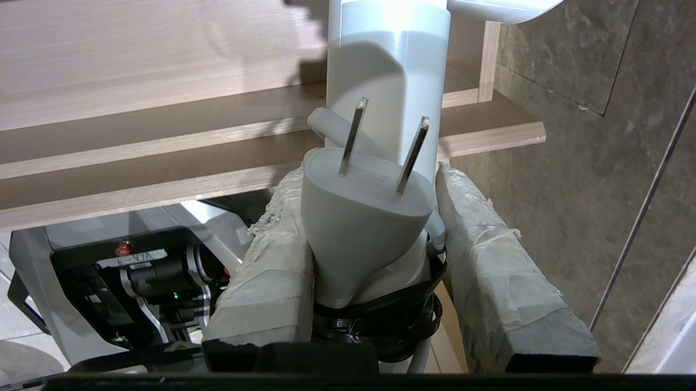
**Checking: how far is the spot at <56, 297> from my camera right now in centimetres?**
68.9

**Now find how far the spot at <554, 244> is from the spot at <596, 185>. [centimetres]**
14.1

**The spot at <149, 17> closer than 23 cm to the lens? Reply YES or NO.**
NO

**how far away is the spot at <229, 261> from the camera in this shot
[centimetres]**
69.2

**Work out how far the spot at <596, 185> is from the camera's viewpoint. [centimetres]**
42.2

